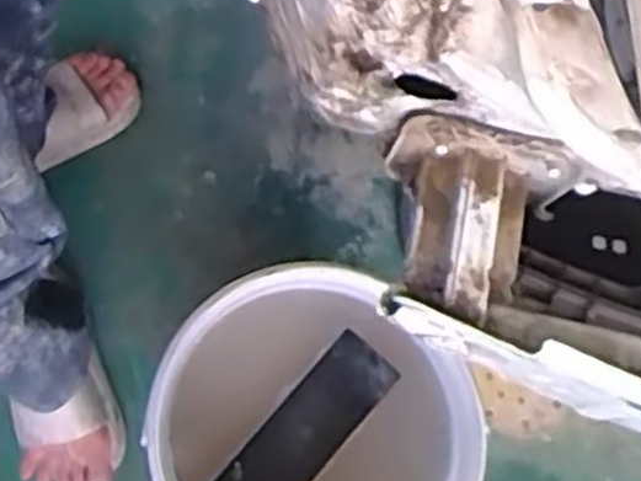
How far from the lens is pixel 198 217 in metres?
1.185

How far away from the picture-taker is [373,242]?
121.2 cm

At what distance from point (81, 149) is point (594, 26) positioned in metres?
0.827

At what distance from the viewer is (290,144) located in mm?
1230

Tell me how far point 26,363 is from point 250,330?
0.726ft

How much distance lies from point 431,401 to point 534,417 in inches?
11.29

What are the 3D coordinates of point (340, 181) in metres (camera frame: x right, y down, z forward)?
(0.022, -0.078, 1.226)

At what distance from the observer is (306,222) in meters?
1.208

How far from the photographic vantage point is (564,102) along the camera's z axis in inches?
20.23

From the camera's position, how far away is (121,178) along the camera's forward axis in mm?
1181

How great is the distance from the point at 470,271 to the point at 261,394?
307 mm

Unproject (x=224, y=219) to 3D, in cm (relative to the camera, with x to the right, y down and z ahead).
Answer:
(-12.3, -2.8, 118.9)

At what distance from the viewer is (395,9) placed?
1.785ft

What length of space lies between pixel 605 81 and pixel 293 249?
29.28 inches

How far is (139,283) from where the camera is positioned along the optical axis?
1.158m

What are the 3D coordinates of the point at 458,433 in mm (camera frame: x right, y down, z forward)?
(121, 171, 898)

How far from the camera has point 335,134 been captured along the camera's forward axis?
1.235 m

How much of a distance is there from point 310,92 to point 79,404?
1.770 feet
